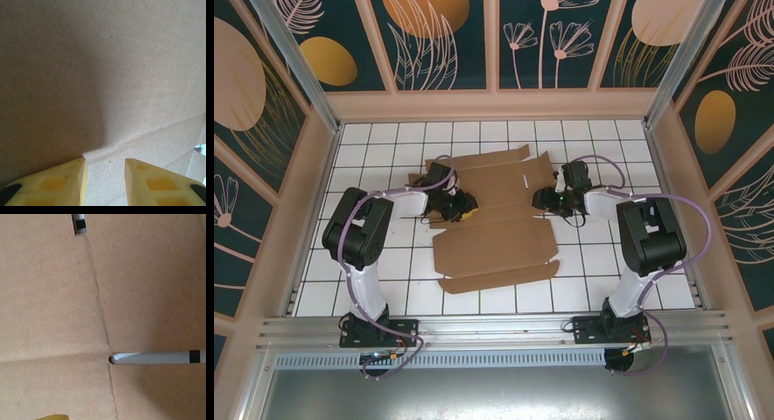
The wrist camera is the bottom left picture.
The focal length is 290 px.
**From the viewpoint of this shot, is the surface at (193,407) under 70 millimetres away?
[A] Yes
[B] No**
[B]

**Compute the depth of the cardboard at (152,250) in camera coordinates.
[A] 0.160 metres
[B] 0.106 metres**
[B]

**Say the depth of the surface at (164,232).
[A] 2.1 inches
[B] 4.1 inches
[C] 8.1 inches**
[B]

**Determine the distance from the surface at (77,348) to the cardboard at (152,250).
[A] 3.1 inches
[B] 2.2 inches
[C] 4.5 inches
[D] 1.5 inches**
[B]

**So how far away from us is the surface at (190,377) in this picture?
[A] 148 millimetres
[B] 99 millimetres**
[B]

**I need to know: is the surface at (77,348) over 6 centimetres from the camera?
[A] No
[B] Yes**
[B]

